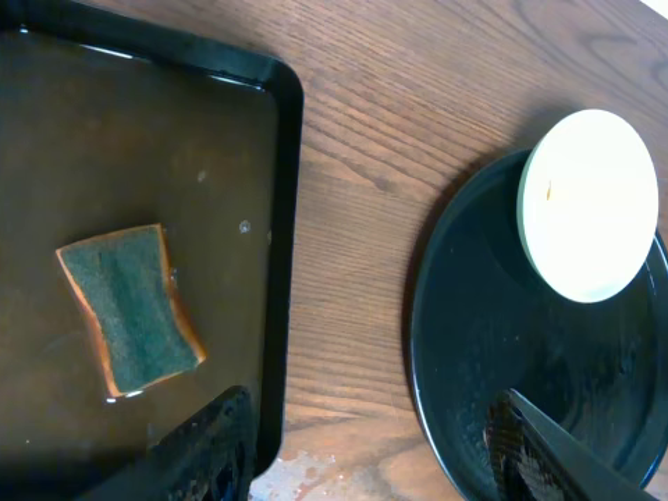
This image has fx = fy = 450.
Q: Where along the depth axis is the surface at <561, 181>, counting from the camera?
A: In camera coordinates, the surface at <561, 181> has a depth of 425 millimetres.
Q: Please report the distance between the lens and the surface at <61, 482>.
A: Measured from the camera, the surface at <61, 482> is 269 millimetres away.
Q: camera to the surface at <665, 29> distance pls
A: The surface at <665, 29> lies at roughly 564 millimetres from the camera.
